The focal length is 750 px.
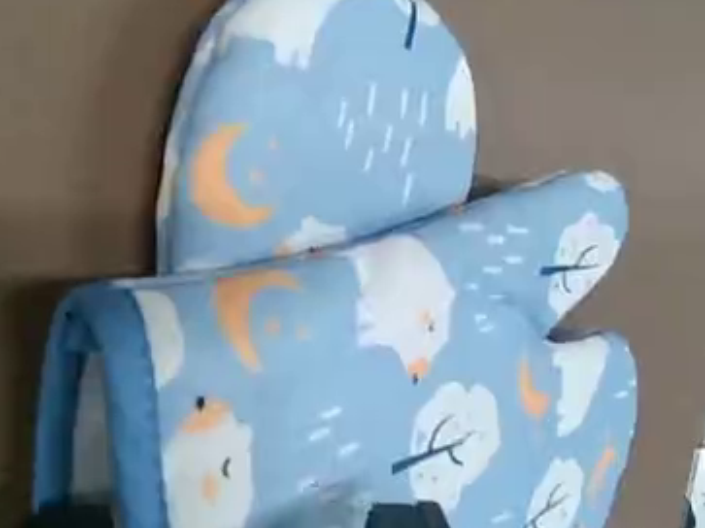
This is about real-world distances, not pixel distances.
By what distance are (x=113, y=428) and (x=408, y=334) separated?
0.083m

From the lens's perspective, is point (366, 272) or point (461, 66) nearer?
point (366, 272)

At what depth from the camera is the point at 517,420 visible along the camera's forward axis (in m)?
0.242

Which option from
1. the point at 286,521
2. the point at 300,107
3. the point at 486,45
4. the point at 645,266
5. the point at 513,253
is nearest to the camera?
the point at 286,521

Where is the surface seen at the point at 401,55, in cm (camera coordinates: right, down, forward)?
(1.3, -5.6, 20.7)

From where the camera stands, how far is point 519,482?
24.9cm

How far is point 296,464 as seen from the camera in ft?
0.534

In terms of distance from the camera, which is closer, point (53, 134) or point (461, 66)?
point (53, 134)

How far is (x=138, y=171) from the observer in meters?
0.182

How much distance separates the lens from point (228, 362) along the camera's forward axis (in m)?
0.146

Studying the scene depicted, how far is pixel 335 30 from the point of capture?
189 mm

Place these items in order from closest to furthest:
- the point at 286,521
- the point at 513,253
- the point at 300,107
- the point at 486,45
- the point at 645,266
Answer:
the point at 286,521 → the point at 300,107 → the point at 513,253 → the point at 486,45 → the point at 645,266

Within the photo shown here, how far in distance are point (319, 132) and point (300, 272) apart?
0.042 m

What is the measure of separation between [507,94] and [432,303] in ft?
0.362

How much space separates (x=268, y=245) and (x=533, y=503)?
140 millimetres

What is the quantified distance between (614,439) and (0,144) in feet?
0.837

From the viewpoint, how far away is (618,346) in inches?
11.91

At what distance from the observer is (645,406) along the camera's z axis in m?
0.390

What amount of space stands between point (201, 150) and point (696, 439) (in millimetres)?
379

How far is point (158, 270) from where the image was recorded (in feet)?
0.588

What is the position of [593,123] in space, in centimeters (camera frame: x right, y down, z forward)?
(9.7, -5.7, 31.6)

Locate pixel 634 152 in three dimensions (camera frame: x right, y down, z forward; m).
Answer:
(0.123, -0.049, 0.342)
